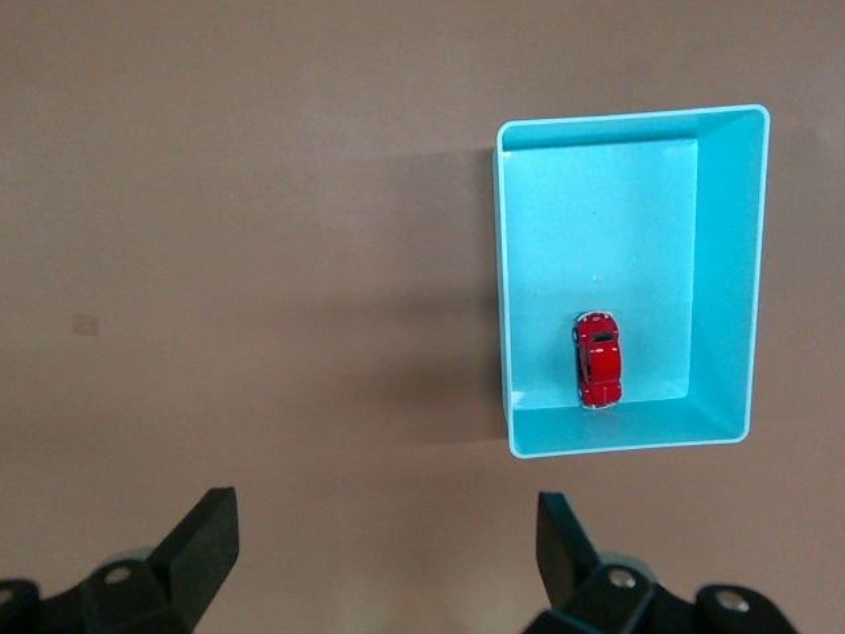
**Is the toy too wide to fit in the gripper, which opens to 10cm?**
no

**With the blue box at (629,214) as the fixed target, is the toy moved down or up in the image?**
up

